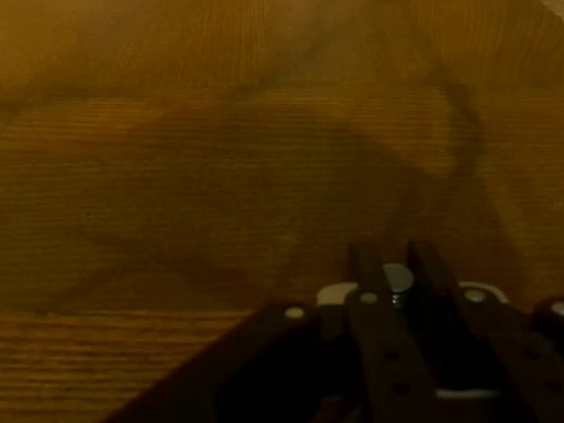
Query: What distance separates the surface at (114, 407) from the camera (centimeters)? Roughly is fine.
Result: approximately 15 cm
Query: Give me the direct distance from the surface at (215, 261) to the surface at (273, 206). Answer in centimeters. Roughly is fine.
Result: approximately 4 cm
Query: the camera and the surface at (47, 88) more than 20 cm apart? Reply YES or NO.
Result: YES
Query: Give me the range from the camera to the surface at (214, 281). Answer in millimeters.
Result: approximately 194 mm
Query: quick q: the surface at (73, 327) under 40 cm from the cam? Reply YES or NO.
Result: YES
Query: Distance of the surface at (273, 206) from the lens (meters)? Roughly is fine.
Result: approximately 0.23 m
